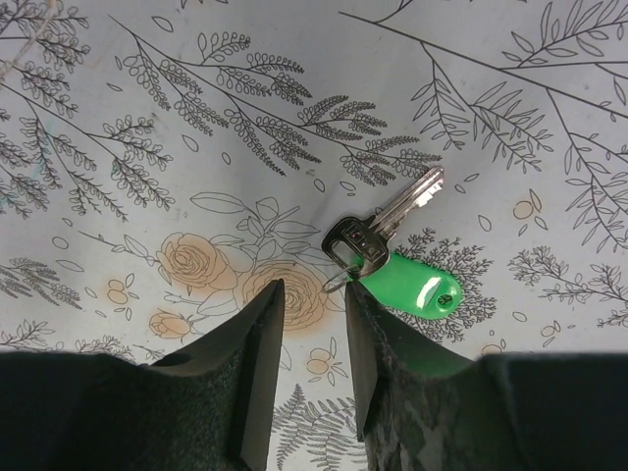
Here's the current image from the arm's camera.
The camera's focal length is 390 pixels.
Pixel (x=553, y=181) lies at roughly 135 mm from the camera.
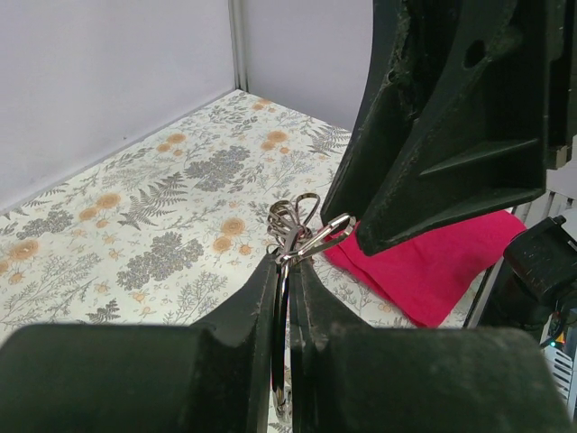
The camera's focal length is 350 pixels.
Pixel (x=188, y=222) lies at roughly 589 mm from the camera.
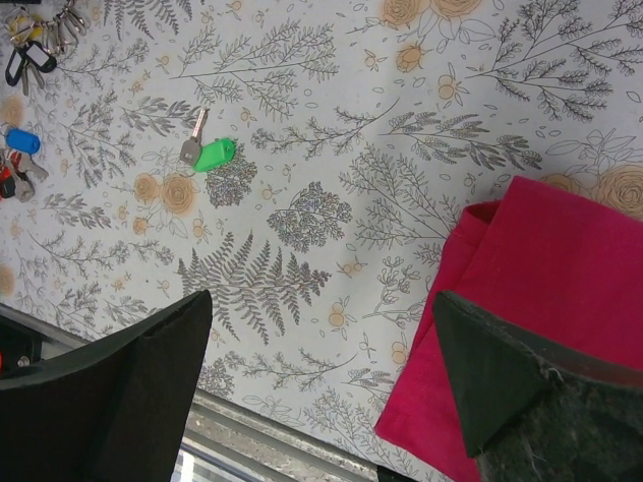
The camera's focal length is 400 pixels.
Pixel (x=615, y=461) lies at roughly 59 mm from the camera.
